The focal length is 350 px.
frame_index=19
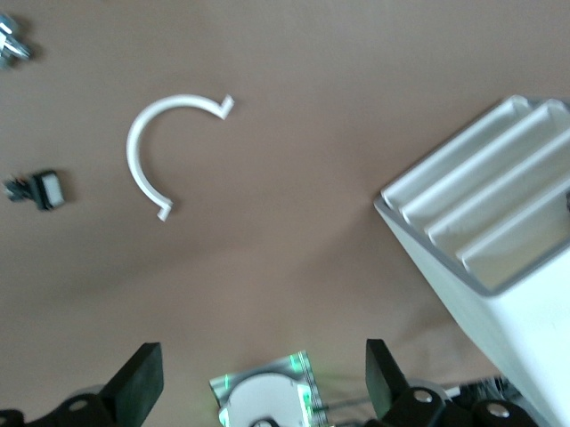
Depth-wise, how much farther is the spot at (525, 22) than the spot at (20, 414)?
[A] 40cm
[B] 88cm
A
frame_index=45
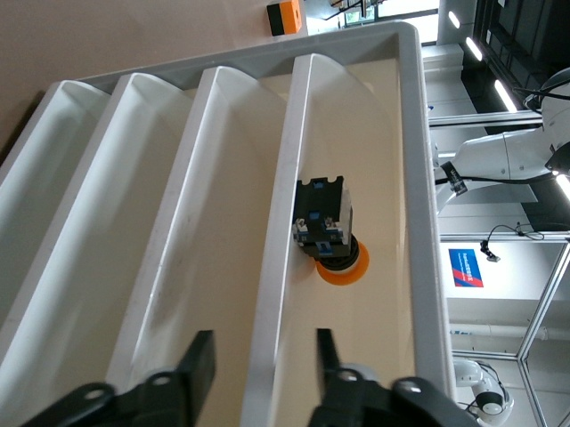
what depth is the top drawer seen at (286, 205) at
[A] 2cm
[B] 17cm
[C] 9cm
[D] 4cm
B
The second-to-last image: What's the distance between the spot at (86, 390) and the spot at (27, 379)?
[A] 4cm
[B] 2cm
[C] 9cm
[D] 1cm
C
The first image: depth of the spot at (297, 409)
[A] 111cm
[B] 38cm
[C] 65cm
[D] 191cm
C
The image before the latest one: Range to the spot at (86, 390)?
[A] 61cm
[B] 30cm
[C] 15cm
A
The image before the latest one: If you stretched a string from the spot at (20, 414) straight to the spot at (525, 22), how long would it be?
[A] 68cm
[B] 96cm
A
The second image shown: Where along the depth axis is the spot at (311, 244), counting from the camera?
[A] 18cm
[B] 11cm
A
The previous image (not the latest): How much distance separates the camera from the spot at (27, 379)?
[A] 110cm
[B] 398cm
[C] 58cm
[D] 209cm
C
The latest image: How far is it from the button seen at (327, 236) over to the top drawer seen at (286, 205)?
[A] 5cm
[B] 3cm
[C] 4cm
B
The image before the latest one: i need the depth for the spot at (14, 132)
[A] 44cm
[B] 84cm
A
